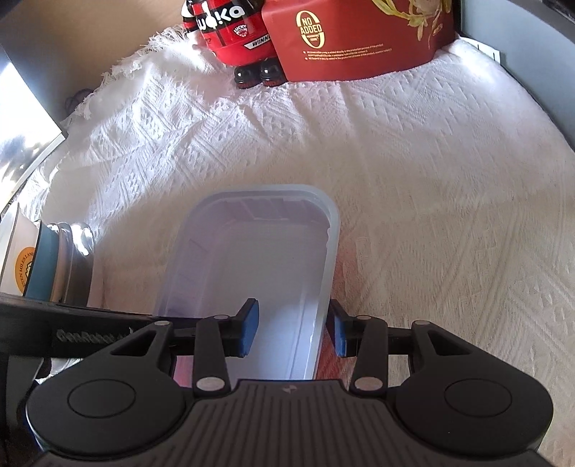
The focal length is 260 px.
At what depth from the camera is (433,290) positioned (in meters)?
0.15

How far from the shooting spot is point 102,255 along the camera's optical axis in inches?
10.46

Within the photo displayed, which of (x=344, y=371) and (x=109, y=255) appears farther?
(x=109, y=255)

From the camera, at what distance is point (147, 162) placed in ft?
1.03

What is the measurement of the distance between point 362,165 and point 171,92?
310mm

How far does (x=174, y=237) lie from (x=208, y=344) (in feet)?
0.61

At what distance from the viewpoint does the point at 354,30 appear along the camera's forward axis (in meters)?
0.20

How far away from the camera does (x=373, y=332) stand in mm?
81

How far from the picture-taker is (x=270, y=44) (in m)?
0.25

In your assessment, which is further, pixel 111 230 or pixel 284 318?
pixel 111 230

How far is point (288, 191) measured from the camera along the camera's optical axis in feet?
0.49

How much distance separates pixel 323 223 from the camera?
0.16m

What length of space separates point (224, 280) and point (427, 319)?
5.20 inches

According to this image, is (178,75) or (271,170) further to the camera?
(178,75)

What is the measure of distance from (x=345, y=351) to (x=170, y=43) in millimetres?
461

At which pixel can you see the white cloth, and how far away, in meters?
(431, 179), 0.183 meters

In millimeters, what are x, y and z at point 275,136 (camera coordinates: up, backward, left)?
(106, -255, 14)

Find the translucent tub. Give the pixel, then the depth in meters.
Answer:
(259, 259), 0.169 meters

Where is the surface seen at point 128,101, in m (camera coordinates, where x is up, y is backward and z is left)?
(0.236, -0.345, 0.270)
